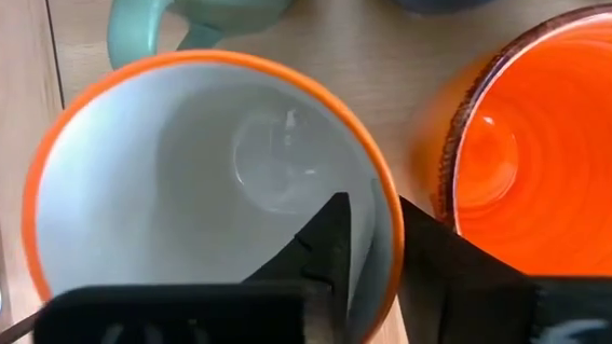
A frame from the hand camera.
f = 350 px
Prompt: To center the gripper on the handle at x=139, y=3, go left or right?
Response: left

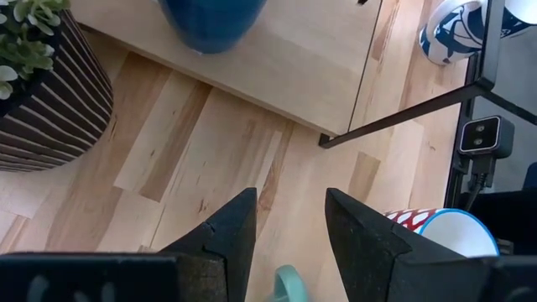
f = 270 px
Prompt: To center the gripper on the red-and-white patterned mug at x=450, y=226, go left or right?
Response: right

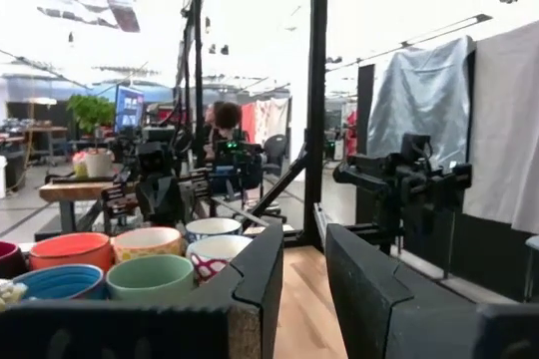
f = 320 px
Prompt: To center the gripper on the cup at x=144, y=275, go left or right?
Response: left

